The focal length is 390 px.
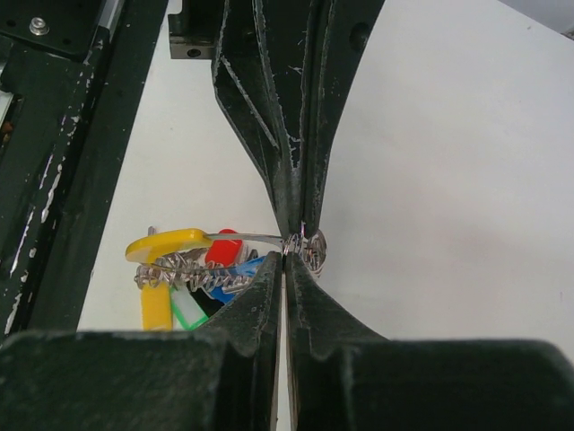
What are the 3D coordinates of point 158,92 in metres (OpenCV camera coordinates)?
(-0.116, -0.110, 0.348)

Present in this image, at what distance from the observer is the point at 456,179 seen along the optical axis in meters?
0.460

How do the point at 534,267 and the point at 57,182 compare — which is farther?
the point at 534,267

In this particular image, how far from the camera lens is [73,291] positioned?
0.286 metres

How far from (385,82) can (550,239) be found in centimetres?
29.6

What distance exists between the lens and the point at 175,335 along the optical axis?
0.112ft

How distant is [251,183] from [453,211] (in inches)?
9.55

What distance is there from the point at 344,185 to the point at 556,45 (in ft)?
1.672

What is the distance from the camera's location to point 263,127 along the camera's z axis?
155 millimetres

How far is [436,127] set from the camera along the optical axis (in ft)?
1.542

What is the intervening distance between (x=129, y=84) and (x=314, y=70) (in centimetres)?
26.8

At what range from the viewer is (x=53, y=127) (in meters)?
0.304

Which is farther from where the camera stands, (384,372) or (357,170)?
(357,170)

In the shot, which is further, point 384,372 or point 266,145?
point 266,145

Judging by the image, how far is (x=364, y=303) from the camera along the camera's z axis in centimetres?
36.9

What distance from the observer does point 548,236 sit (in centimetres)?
49.5

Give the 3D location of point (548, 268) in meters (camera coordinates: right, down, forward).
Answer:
(0.328, 0.066, 0.479)
